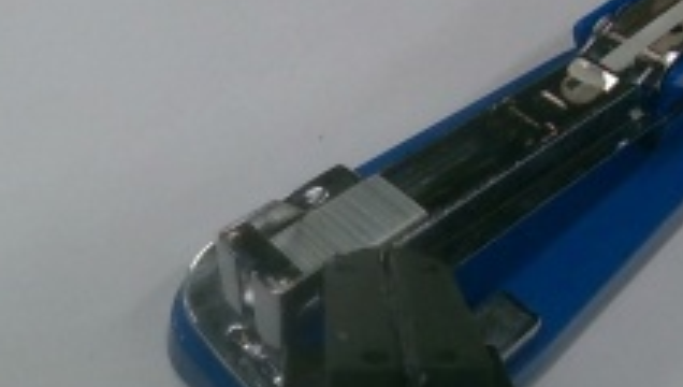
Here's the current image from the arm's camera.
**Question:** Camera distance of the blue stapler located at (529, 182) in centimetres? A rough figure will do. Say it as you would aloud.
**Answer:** thirteen centimetres

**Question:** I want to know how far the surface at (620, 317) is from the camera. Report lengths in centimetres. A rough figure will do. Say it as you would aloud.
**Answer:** fourteen centimetres

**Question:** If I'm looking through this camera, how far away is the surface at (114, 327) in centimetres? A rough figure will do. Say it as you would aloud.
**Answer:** fourteen centimetres

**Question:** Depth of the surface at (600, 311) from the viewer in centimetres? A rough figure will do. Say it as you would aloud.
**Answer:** fourteen centimetres

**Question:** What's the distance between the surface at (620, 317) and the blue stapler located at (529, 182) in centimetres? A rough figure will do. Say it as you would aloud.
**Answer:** four centimetres

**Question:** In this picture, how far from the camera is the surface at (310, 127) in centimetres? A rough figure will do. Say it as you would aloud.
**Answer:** eighteen centimetres

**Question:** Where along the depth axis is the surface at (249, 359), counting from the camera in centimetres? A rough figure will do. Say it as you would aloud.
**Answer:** eleven centimetres

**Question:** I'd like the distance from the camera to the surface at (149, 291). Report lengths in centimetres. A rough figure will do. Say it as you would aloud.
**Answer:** fourteen centimetres

